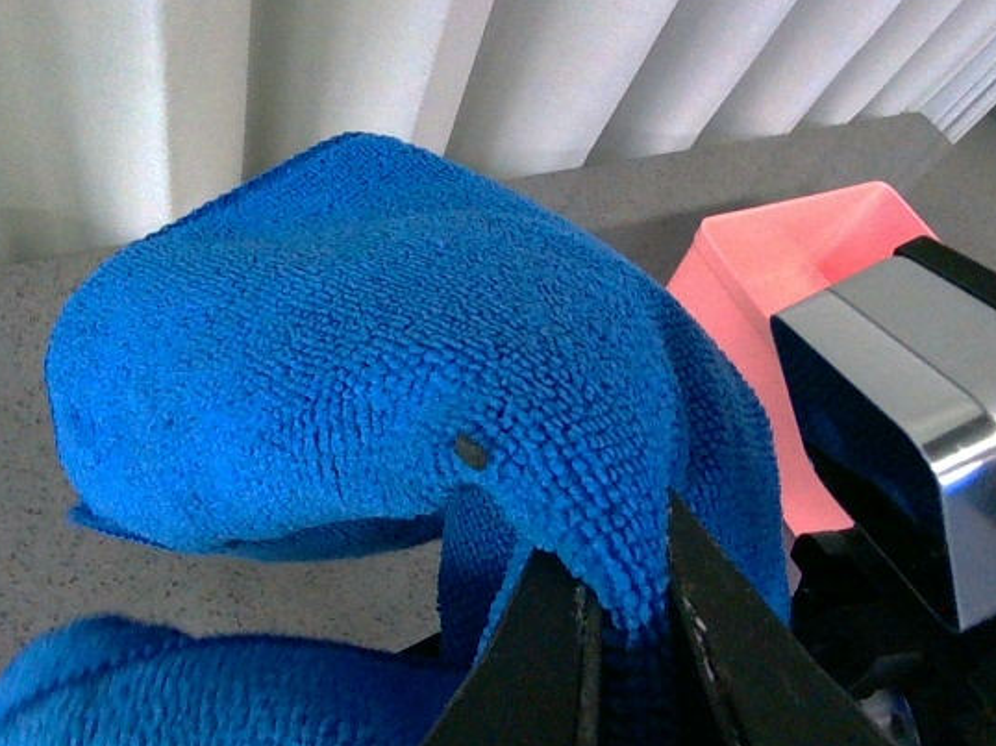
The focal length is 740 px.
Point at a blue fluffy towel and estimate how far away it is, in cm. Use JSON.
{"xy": [371, 354], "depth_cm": 9.2}
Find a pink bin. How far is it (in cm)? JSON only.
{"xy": [721, 291], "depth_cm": 50.8}
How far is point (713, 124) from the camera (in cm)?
75.4
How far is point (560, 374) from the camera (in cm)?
8.5
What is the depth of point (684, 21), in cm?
59.4
